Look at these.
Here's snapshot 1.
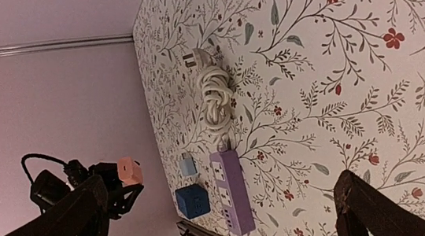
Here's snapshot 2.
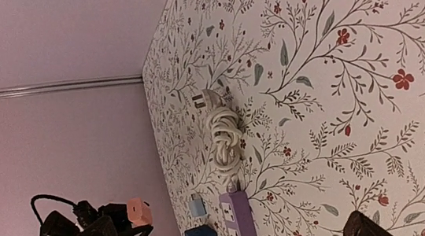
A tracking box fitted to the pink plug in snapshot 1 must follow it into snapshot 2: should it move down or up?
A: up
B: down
B

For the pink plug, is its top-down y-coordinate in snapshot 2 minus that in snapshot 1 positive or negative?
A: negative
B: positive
B

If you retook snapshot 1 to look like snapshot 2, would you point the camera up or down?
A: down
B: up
B

